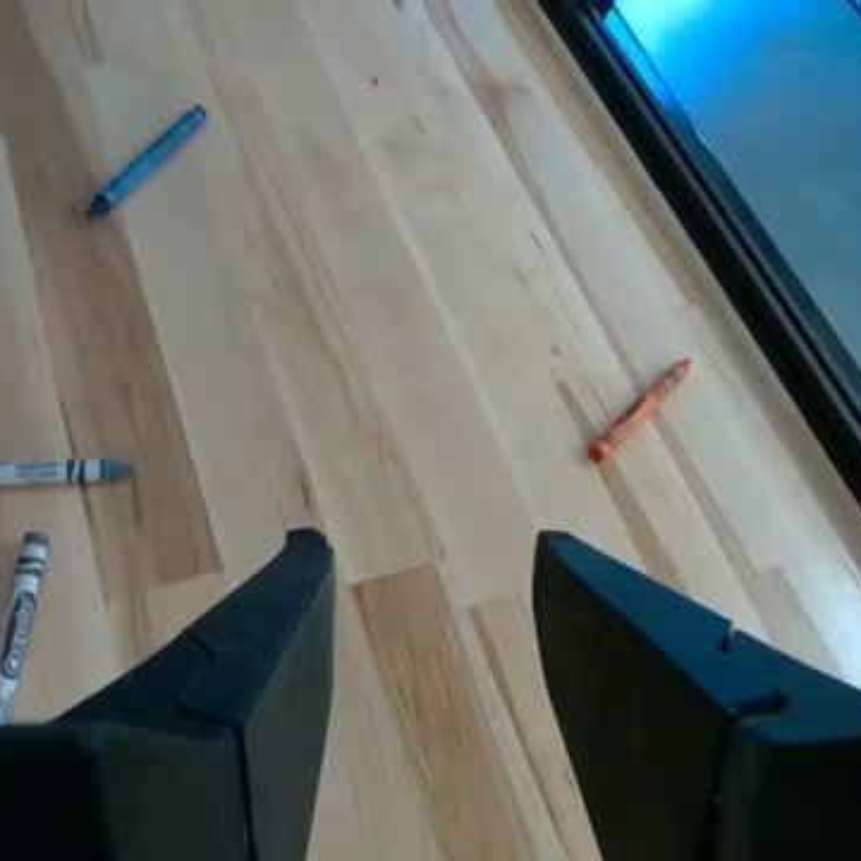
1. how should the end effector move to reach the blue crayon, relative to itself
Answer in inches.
4.8 in to the left, 1.8 in up, 11.6 in forward
